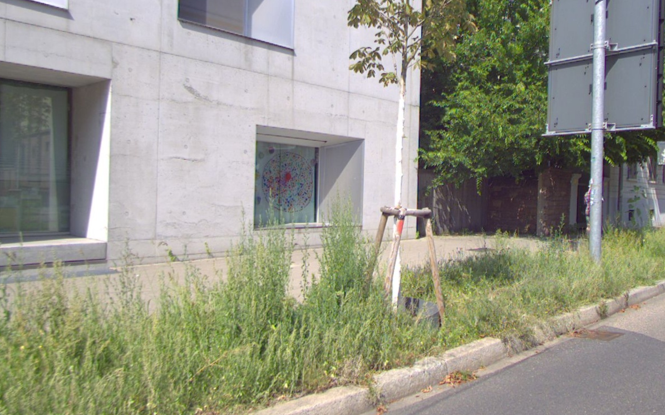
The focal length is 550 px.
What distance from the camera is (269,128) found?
11.7 meters

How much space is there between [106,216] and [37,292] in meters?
2.28

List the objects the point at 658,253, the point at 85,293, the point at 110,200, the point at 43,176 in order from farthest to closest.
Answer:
the point at 658,253 > the point at 43,176 > the point at 110,200 > the point at 85,293

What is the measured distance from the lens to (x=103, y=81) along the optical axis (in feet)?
31.5

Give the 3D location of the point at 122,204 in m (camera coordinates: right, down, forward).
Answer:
(-3.57, -0.05, 9.63)

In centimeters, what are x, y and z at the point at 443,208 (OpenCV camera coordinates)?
(353, 3, 1723)

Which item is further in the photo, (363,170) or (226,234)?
(363,170)

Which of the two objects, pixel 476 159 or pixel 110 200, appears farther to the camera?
pixel 476 159

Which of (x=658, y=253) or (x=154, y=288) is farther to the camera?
(x=658, y=253)

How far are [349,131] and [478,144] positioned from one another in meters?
5.84

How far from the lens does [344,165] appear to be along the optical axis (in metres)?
13.7

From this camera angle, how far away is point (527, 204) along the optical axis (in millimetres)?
18111

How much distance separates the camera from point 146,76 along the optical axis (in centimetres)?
982

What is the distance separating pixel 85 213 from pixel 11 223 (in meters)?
1.19

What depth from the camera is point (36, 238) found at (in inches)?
389

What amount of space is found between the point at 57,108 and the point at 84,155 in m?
1.08

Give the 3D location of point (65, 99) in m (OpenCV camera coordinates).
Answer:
(-4.93, -1.94, 10.45)

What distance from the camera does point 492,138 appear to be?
1647 centimetres

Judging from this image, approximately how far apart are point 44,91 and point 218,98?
3.06 metres

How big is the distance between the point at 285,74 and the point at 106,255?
5134 millimetres

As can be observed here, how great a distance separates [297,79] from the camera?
12193mm

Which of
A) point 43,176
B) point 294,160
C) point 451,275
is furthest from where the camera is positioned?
point 294,160

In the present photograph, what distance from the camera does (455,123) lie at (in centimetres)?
1676
